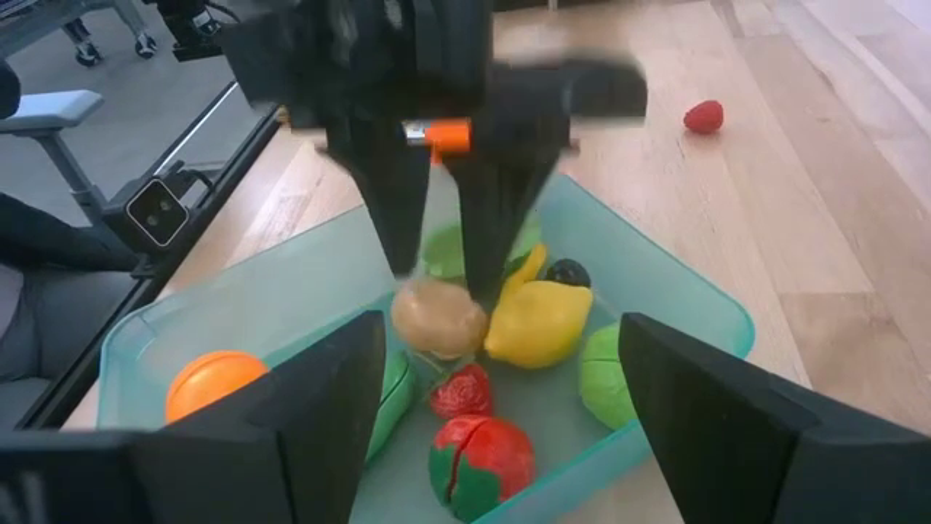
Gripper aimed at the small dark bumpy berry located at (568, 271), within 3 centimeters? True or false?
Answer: false
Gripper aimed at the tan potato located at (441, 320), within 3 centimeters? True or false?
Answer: false
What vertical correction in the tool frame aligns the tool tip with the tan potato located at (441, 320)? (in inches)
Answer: 2.4 inches down
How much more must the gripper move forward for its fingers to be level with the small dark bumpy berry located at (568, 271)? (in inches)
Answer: about 6.2 inches
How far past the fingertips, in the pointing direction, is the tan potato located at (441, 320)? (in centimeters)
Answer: about 12.2 centimeters
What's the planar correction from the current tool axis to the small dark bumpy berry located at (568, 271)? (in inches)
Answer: 1.9 inches to the right / 1.9 inches down
